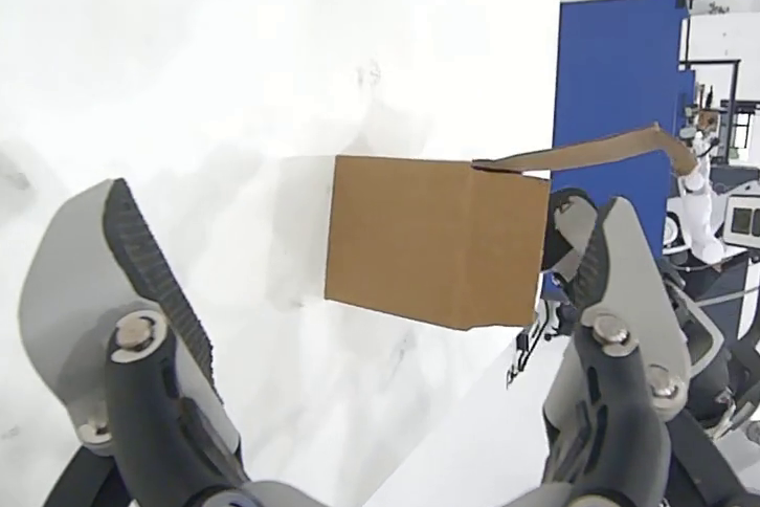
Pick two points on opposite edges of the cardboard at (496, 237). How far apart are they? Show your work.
Actual size ≈ 8.3 cm
Edges: (489, 160), (504, 324)
Size in pixels = √((504 - 489)² + (324 - 160)²) = 165 px
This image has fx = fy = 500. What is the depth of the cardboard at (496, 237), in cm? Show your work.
Depth = focal length × actual size / size in pixels = 500 × 8.3 / 165 = 25.2 cm
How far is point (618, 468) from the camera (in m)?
0.065
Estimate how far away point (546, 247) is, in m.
0.336
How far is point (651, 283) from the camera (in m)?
0.097
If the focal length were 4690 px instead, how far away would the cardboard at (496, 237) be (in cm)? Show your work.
Depth = focal length × actual size / size in pixels = 4690 × 8.3 / 165 = 235.9 cm
